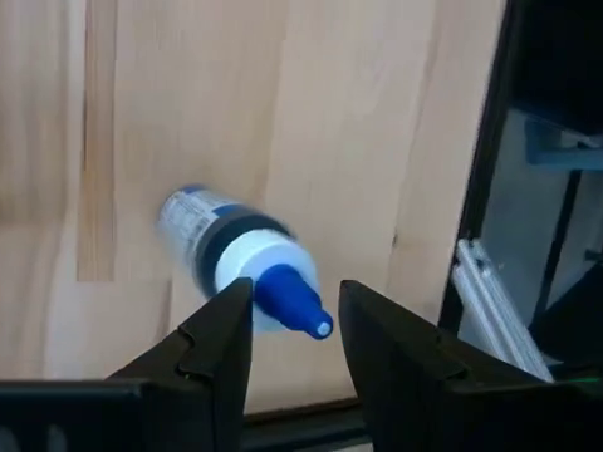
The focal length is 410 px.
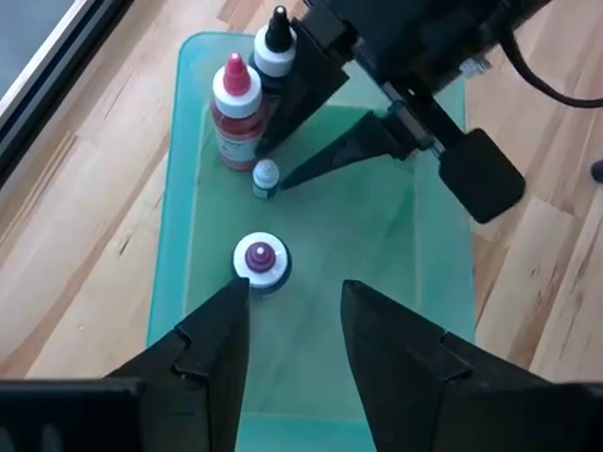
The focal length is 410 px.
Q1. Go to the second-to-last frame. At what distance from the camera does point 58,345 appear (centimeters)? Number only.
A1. 18

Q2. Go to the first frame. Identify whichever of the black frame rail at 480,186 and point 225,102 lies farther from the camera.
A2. black frame rail at 480,186

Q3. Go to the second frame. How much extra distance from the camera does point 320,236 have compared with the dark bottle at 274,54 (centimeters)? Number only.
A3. 8

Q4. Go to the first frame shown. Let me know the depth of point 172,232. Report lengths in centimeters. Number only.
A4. 16

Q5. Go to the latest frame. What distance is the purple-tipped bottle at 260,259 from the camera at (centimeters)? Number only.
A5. 20

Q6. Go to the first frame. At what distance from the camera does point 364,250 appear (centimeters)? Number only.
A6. 25

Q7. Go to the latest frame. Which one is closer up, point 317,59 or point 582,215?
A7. point 317,59

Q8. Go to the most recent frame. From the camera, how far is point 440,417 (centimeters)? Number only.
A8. 6

